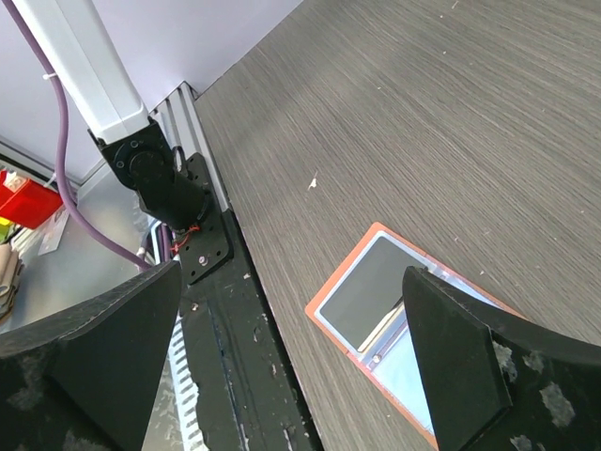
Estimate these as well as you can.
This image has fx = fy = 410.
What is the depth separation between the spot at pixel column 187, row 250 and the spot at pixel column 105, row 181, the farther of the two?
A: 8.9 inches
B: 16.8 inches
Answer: A
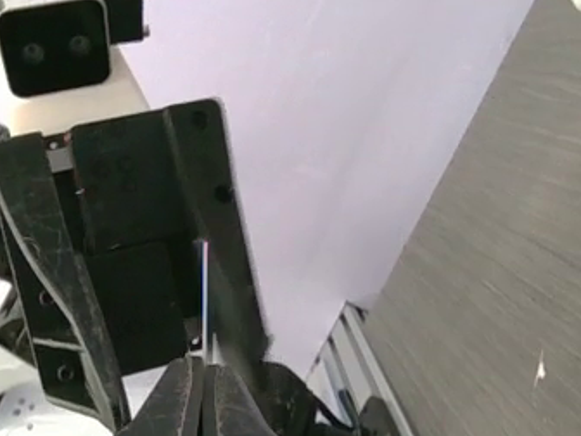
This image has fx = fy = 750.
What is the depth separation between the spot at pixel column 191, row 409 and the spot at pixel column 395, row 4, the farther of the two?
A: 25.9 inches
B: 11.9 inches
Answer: A
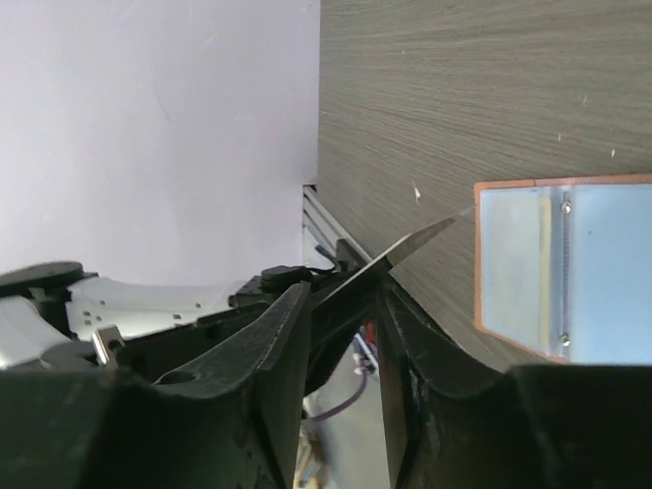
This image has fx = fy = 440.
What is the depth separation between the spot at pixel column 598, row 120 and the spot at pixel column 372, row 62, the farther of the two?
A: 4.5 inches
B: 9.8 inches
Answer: B
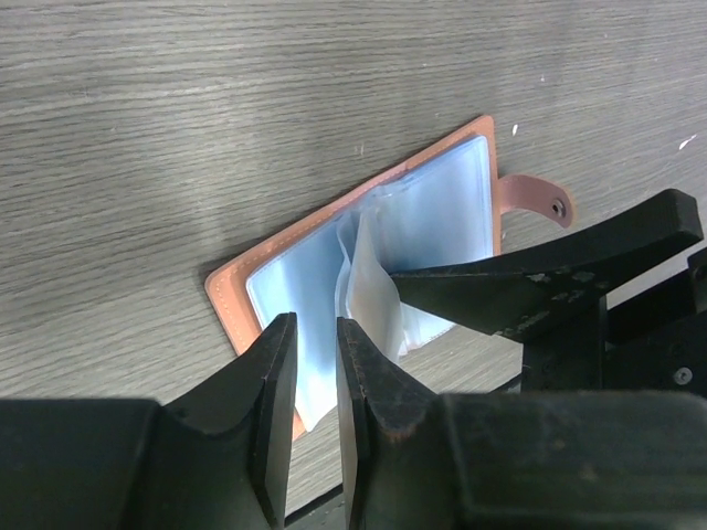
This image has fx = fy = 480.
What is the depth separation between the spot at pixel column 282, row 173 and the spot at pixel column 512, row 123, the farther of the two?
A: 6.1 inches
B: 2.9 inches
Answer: B
